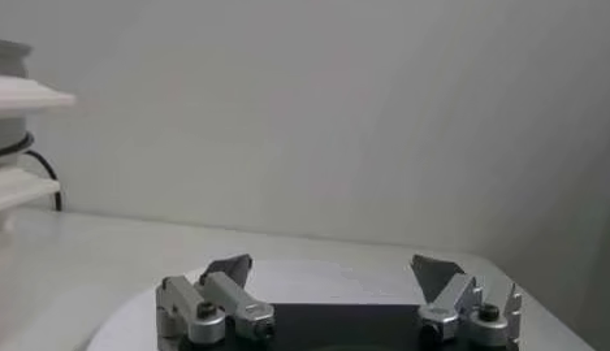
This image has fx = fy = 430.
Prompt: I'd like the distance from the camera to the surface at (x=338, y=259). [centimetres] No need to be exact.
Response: 57 cm

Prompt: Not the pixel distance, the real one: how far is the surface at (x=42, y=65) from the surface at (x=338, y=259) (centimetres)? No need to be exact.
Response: 47 cm

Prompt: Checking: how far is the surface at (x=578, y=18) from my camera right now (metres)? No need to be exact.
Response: 0.58 m

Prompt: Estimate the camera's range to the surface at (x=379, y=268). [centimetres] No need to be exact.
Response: 55 cm

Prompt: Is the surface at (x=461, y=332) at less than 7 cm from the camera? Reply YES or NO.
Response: NO

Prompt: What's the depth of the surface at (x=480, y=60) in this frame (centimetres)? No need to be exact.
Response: 59 cm

